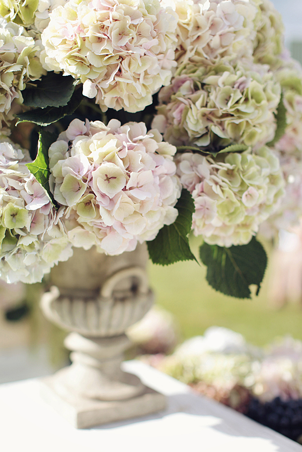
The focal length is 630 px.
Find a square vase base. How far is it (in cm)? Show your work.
Location: (100, 408)
Edges: (42, 397), (163, 409)
Span in the image = sqrt((163 - 42)**2 + (409 - 397)**2) = 122 px
True span ~ 15.6 cm
Depth = focal length * true span / span in the image = 630 * 15.6 / 122 = 80.6 cm
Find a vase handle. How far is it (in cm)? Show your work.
Location: (124, 275)
Edges: (101, 287), (146, 274)
Span in the image = sqrt((146 - 101)**2 + (287 - 274)**2) = 47 px
True span ~ 5.9 cm
Depth = focal length * true span / span in the image = 630 * 5.9 / 47 = 79.1 cm
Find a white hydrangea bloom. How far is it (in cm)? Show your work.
Location: (114, 184)
Edges: (74, 119), (147, 239)
Span in the image = sqrt((147 - 74)**2 + (239 - 119)**2) = 140 px
True span ~ 14.0 cm
Depth = focal length * true span / span in the image = 630 * 14.0 / 140 = 63.0 cm
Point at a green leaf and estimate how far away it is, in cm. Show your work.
Location: (175, 235)
Edges: (162, 264), (190, 194)
Span in the image = sqrt((190 - 162)**2 + (264 - 194)**2) = 75 px
True span ~ 8.4 cm
Depth = focal length * true span / span in the image = 630 * 8.4 / 75 = 70.6 cm
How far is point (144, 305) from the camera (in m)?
0.82
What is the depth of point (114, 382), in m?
0.82
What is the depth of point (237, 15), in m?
0.68
